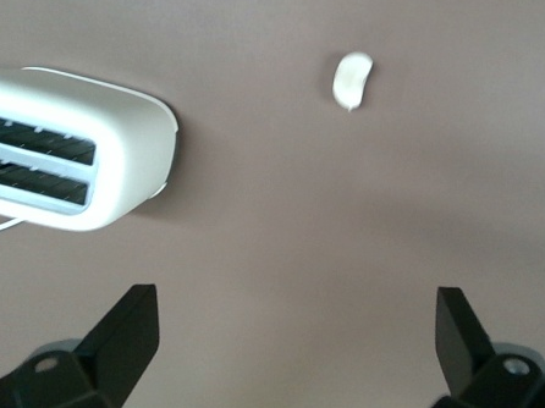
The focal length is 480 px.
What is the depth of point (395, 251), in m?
0.63
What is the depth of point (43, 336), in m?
0.66
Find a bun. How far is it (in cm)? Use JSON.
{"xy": [351, 82], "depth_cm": 58.4}
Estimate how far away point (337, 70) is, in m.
0.59
